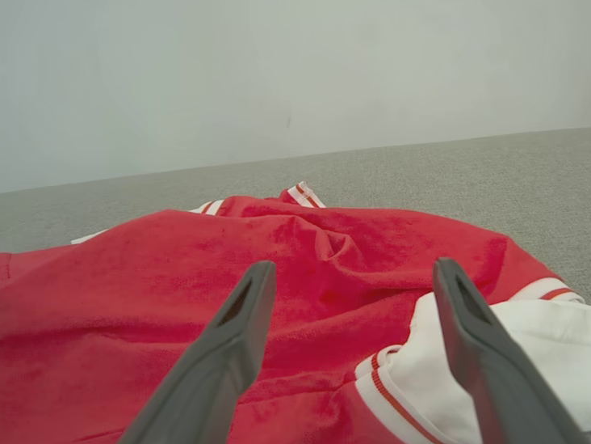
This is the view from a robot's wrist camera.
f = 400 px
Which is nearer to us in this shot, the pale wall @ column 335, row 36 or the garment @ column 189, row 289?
garment

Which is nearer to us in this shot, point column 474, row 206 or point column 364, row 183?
point column 474, row 206

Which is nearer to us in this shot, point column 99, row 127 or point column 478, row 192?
point column 478, row 192

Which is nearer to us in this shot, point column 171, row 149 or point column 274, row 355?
point column 274, row 355

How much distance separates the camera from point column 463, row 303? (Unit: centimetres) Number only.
8.7

